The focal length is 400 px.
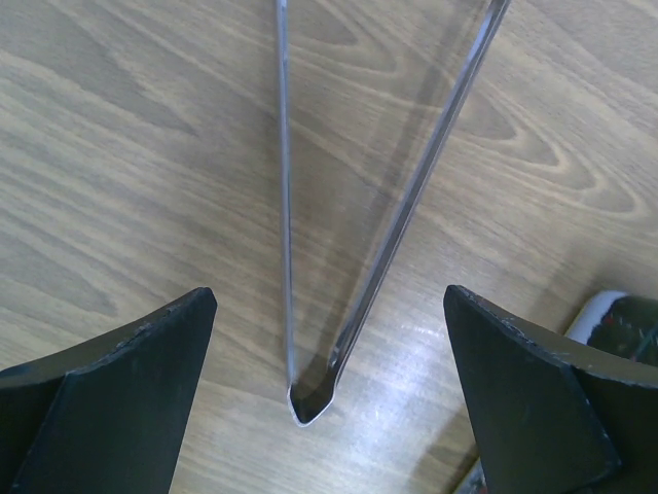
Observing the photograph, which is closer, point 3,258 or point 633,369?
point 633,369

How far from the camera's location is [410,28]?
0.639ft

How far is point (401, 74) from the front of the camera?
19.6 cm

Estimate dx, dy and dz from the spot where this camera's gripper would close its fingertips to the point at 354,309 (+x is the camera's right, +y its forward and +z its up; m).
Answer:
(0.013, 0.053, -0.012)

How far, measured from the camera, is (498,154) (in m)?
0.203

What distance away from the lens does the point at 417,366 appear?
20.7 cm

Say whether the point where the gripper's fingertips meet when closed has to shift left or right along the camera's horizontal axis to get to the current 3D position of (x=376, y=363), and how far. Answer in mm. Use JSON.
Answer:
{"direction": "right", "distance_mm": 24}

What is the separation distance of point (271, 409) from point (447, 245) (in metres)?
0.122

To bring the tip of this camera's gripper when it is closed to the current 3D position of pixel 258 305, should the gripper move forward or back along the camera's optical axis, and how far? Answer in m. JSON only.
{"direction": "forward", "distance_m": 0.048}

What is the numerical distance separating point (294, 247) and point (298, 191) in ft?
0.089

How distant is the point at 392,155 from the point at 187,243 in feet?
0.355

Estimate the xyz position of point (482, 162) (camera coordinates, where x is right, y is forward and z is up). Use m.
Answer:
(0.076, 0.203, 0.045)

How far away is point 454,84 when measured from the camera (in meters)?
0.199

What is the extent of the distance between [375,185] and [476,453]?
152 mm

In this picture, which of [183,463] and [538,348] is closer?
[538,348]

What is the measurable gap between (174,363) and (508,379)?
90 mm

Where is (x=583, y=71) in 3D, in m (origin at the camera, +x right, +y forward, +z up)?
(0.129, 0.204, 0.092)

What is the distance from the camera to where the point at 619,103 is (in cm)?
20.7

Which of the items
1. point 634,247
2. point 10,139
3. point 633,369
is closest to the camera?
point 633,369

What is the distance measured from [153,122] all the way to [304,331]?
0.123m

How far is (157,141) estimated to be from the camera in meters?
0.188

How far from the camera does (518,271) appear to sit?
20.8 cm

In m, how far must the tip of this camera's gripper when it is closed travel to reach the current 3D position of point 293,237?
0.056

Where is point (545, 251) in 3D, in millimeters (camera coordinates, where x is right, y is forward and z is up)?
(111, 209, -1)

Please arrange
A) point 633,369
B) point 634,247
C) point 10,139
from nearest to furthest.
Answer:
point 633,369 < point 10,139 < point 634,247

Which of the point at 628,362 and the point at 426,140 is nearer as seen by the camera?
the point at 628,362

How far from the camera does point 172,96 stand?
0.614ft
